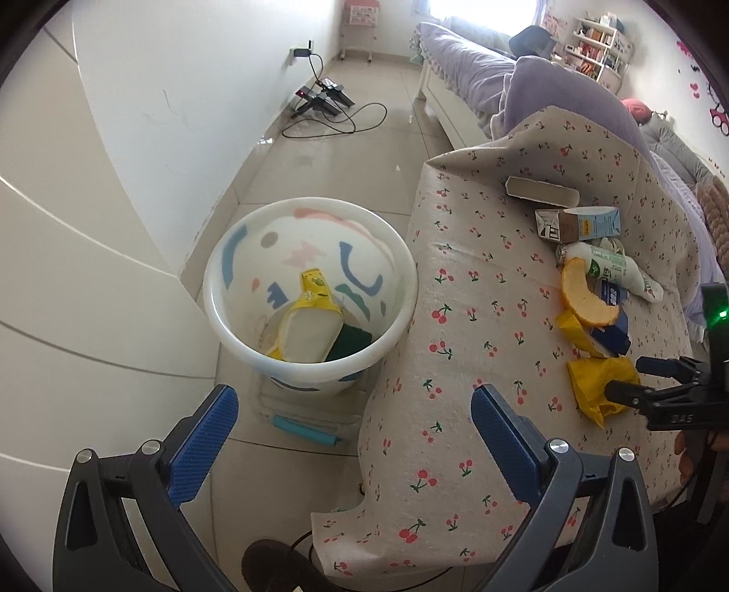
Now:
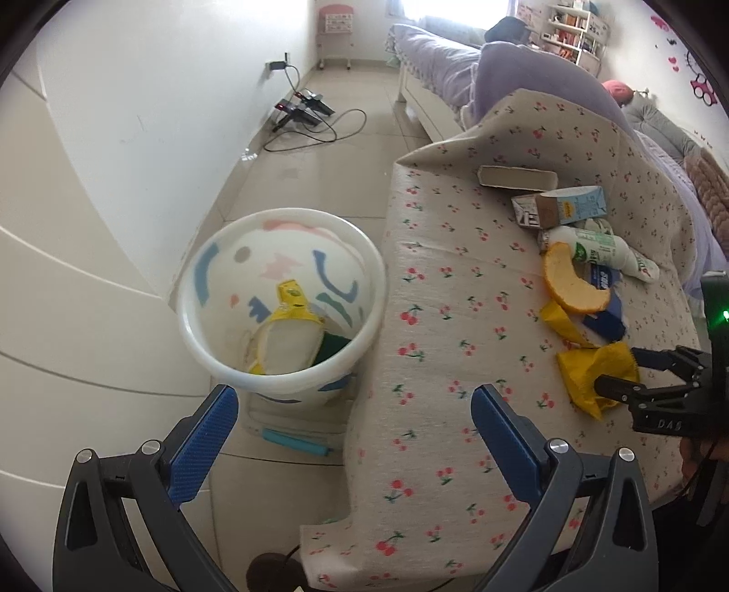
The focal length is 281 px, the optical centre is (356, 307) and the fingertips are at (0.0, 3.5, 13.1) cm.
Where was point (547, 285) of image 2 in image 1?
[562, 297]
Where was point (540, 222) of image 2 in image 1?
[560, 236]
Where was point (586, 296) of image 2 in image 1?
[596, 310]
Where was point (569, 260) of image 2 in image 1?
[583, 275]
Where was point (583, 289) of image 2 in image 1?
[594, 303]
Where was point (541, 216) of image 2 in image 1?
[562, 230]
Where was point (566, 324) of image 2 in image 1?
[579, 333]
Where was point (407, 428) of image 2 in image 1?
[434, 421]
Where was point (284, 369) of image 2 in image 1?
[303, 356]
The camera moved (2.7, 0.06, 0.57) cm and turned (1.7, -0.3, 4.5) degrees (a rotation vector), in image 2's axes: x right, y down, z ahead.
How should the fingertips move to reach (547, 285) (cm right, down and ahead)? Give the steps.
Match in image 1: (562, 297)
Lens distortion: too large to triangulate
Depth: about 21.5 cm
Right of the camera: about 17.7 cm
Down from the camera: about -2.0 cm
Offset = (right, down, depth) - fingertips = (17.7, -2.0, 21.5) - (0.0, 3.5, 13.1) = (17.7, -5.5, 8.4) cm
Between the fingers? no
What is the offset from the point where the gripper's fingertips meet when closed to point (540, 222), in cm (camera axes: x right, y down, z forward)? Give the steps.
Match in image 1: (560, 236)
Lens distortion: too large to triangulate
Depth: about 23.1 cm
Right of the camera: about 18.7 cm
Down from the camera: about -8.7 cm
Offset = (right, down, depth) - fingertips = (18.7, -8.7, 23.1) - (0.0, 3.5, 13.1) = (18.7, -12.2, 10.0) cm
Between the fingers? no
